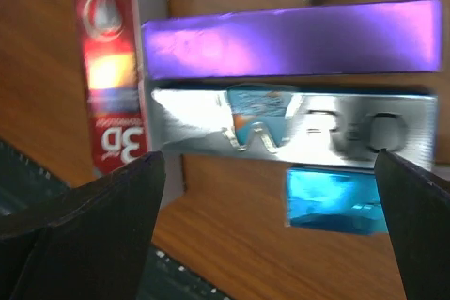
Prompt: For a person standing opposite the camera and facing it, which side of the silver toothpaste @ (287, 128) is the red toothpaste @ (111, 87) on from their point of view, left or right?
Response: right

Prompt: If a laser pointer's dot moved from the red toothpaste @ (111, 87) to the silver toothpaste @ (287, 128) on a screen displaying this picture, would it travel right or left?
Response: right

